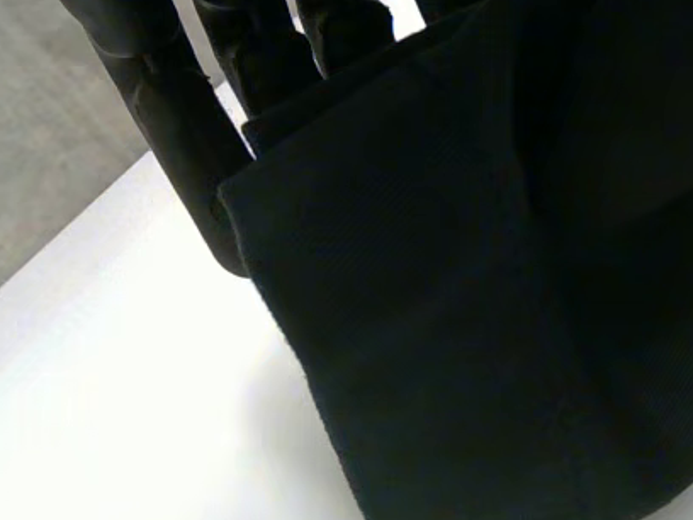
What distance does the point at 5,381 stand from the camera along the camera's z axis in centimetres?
49.0

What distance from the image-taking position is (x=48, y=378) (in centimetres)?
46.9

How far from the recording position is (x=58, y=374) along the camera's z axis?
1.532 ft

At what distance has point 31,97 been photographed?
58.3 cm

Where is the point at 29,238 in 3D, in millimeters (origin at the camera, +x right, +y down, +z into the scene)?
(-266, -18, 598)

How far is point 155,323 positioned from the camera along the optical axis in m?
0.457

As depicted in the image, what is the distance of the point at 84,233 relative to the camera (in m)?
0.584

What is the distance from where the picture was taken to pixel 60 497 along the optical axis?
39.2 centimetres

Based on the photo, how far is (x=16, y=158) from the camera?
584 mm

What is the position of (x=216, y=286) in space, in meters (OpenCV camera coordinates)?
(-0.084, 0.017, 0.454)

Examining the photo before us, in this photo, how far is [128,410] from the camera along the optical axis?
0.413 meters

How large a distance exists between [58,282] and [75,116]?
0.500 feet

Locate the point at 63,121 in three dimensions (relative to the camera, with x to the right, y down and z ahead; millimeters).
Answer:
(-239, -118, 598)

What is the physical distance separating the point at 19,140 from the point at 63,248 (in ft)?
0.318
